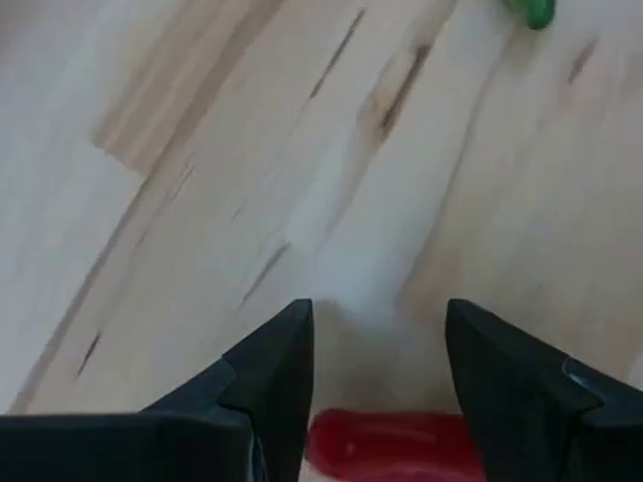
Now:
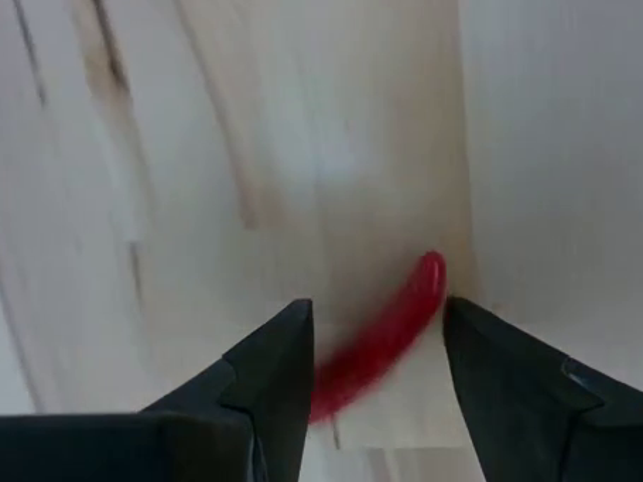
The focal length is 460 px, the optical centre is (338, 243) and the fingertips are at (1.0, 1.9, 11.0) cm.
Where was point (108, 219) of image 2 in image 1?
[280, 217]
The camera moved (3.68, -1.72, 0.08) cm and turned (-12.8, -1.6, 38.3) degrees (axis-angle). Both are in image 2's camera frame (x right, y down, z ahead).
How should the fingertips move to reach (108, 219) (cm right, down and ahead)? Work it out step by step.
Match in image 1: (280, 217)
Lens distortion: small
Corrected for the turn = (280, 217) rotated by (12.8, 1.6, -38.3) degrees = (253, 158)
Disparity in x = 253 - 108 = 145 px
Pixels from centre = 253 - 338 = -85 px
Depth = (focal length · move right - pixels from centre · move ahead) / disparity = (460 · 3.68 - (-85) · 0.08) / 145 = (1692.8 - (-6.8)) / 145 = 1699.6 / 145 = 11.7 cm
Right of the camera = (x - centre x) · depth / focal length = (108 - 338) · 11.7 / 460 = -5.8 cm
Down from the camera = (y - centre y) · depth / focal length = (219 - 243) · 11.7 / 460 = -0.6 cm
Offset = (right, down, depth) - fingertips = (-5.8, -0.6, 11.7) - (1.0, 1.9, 11.0) = (-6.8, -2.5, 0.7) cm
Between the fingers? no
